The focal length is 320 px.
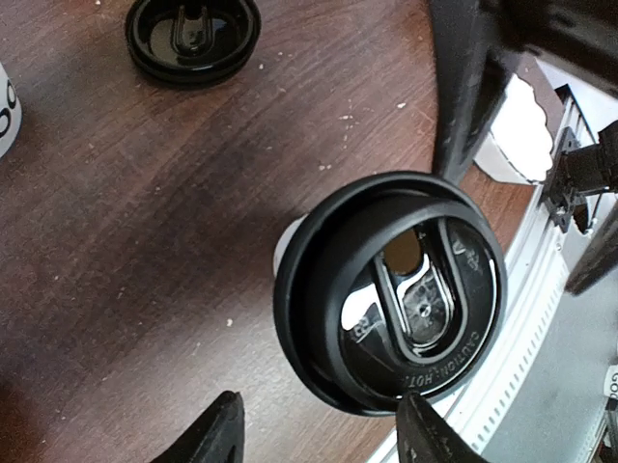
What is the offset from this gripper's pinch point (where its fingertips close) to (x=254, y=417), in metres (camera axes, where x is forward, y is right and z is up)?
(0.095, -0.042, -0.062)

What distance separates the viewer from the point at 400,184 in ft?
0.321

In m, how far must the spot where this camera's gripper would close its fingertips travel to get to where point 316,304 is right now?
0.036

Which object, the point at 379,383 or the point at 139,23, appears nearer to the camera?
the point at 379,383

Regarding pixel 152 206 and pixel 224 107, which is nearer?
pixel 152 206

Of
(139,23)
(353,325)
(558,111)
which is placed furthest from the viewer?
(558,111)

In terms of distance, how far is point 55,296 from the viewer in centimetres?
14.9

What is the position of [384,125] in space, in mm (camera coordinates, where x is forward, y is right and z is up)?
(252, 55, 95)

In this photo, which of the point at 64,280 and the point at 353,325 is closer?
the point at 353,325

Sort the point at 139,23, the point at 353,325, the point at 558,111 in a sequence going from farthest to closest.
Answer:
the point at 558,111, the point at 139,23, the point at 353,325

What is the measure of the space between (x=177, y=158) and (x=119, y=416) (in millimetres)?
167

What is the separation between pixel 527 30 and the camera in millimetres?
91

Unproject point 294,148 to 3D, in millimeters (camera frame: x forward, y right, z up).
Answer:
(219, -16, 65)

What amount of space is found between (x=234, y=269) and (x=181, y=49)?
150 mm

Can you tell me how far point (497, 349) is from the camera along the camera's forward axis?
27.8cm

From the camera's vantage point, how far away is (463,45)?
8.1cm

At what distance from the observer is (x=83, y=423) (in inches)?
5.68

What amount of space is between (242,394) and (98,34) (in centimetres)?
27.5

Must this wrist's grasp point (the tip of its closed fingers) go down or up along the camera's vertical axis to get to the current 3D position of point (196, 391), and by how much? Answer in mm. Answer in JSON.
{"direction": "down", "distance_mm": 39}

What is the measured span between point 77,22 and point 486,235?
296 mm

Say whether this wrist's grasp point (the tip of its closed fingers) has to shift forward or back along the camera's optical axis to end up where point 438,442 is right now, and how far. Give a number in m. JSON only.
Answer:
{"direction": "back", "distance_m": 0.029}

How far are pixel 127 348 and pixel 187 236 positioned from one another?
78mm

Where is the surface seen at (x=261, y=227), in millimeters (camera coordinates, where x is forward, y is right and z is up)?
(204, -36, 9)

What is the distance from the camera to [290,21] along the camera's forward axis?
229mm

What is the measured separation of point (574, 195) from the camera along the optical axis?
35.5cm

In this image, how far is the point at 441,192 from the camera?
0.101 m

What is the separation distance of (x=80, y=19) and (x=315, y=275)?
0.864 feet
